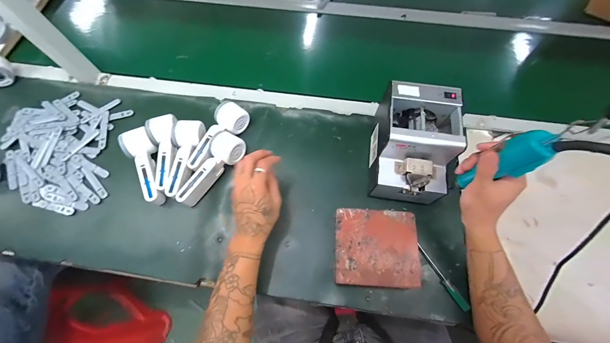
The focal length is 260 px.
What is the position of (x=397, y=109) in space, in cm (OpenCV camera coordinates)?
(16.9, -11.3, 47.1)

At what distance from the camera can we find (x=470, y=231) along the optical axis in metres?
0.416

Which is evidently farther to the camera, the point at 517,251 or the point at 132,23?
the point at 132,23

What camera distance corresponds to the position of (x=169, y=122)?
549mm

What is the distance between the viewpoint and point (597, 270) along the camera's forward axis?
18.58 inches

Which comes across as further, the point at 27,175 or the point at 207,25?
the point at 207,25

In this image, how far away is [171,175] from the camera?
51.0cm

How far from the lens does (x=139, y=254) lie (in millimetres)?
482

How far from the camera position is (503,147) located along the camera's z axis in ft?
1.112

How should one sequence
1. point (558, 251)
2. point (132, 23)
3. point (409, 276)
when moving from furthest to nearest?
point (132, 23) > point (558, 251) > point (409, 276)

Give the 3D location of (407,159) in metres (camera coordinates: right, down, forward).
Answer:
(0.179, -0.021, 0.450)

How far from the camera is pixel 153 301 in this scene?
1054 millimetres

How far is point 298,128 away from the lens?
0.587 meters

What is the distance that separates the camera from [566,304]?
457 millimetres

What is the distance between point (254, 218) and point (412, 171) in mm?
277

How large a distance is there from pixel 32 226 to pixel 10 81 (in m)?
0.411

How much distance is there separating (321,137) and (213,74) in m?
0.668

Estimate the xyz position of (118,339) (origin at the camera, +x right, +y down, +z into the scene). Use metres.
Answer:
(-0.643, 0.581, 0.886)

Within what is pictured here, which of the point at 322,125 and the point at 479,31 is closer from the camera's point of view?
the point at 322,125

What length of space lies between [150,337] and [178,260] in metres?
0.797

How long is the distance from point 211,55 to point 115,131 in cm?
53.1

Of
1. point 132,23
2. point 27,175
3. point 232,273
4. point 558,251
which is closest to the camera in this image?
point 232,273

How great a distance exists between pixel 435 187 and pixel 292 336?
0.424m
